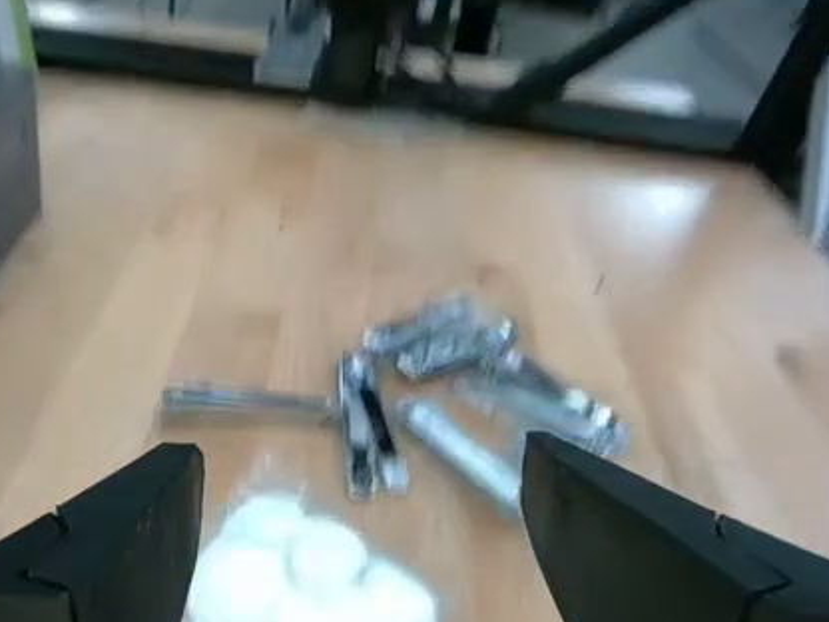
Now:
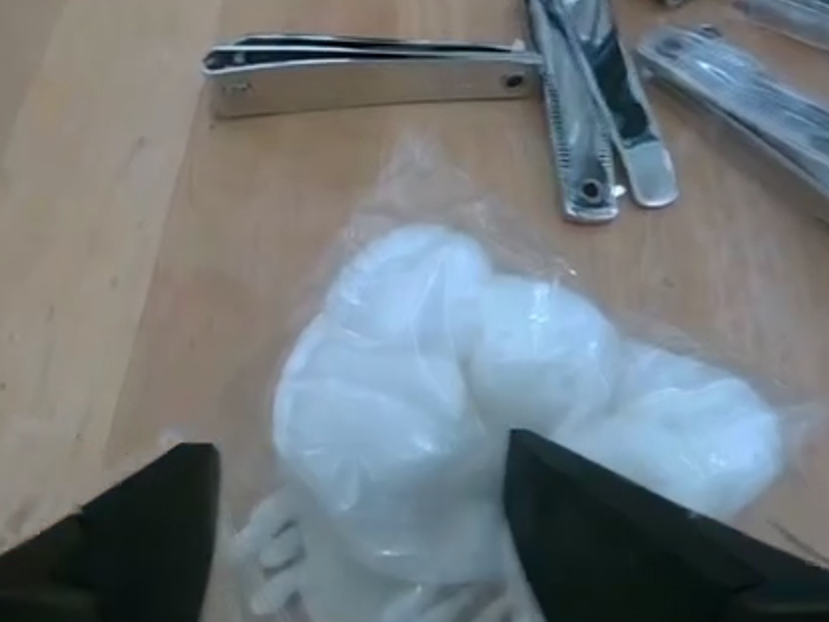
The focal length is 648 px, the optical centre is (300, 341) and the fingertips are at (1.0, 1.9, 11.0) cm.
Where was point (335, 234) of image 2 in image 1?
[224, 497]
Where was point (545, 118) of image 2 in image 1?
[342, 441]
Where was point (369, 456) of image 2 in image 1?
[235, 598]
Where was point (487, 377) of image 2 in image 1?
[296, 563]
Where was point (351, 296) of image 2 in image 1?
[233, 526]
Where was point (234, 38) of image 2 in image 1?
[178, 379]
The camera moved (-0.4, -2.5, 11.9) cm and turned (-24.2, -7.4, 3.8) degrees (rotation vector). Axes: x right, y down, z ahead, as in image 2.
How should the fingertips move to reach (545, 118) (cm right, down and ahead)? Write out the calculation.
Same point in image 1: (342, 441)
Lens distortion: small
Corrected for the turn = (342, 441) rotated by (24.2, 7.4, -3.8) degrees = (428, 155)
Disparity in x = 428 - 545 = -117 px
Pixels from centre = 428 - 300 = 128 px
Depth = (focal length × move right - pixels from centre × move ahead) / disparity = (648 × (-0.4) - 128 × 11.9) / (-117) = (-259.2 - 1523.2) / (-117) = -1782.4 / (-117) = 15.2 cm
Right of the camera = (x - centre x) × depth / focal length = (545 - 300) × 15.2 / 648 = 5.7 cm
Down from the camera = (y - centre y) × depth / focal length = (118 - 341) × 15.2 / 648 = -5.2 cm
Offset = (right, down, depth) - fingertips = (5.7, -5.2, 15.2) - (1.0, 1.9, 11.0) = (4.7, -7.1, 4.2) cm
Between the fingers? no
